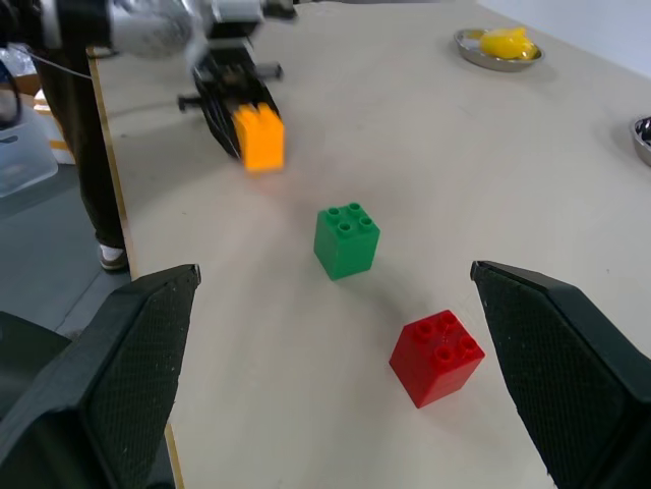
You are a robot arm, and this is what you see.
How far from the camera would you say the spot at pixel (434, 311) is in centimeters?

Roughly 26.4 centimetres

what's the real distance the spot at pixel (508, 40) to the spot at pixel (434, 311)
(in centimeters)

Roughly 49.5 centimetres

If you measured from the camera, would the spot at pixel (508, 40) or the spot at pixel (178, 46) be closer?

The spot at pixel (178, 46)

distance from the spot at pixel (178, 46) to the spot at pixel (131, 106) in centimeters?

Roughly 9.4 centimetres

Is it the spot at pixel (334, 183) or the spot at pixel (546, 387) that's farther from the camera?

The spot at pixel (334, 183)

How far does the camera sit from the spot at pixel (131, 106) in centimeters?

Roughly 41.2 centimetres

